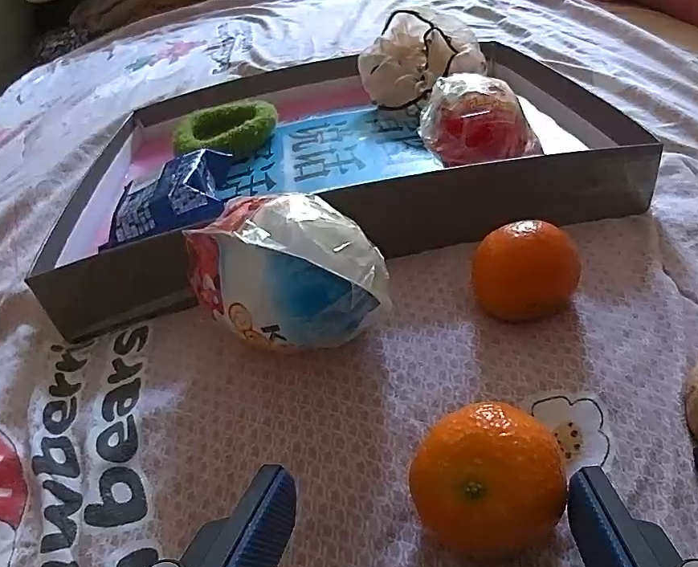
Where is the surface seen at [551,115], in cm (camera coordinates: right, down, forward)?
(12.6, -11.3, 29.0)

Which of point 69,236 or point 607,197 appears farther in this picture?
point 69,236

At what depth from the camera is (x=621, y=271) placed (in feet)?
0.591

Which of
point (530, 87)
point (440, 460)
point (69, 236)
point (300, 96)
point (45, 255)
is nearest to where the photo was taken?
point (440, 460)

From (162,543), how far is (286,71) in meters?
0.344

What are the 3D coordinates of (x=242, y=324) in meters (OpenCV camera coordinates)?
(-0.033, 0.012, 0.148)

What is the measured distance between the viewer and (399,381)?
155 millimetres

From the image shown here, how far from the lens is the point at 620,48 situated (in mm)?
447

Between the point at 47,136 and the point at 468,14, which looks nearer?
the point at 47,136

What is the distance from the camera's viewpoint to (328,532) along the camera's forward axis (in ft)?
0.405

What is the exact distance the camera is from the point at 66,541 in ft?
0.415

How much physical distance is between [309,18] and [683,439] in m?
0.666

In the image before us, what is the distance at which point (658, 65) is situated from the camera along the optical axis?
400mm

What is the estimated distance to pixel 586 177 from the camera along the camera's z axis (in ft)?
0.655

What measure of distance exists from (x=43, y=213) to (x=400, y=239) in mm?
266

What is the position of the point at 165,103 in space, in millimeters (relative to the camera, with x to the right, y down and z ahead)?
(-152, -147, 366)

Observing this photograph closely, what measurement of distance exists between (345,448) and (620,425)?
0.085m

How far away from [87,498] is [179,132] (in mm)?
248

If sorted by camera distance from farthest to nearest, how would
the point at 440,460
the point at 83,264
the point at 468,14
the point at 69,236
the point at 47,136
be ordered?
1. the point at 468,14
2. the point at 47,136
3. the point at 69,236
4. the point at 83,264
5. the point at 440,460

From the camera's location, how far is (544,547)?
109mm

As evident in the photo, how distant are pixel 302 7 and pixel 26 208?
530 millimetres

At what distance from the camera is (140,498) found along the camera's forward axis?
0.449ft
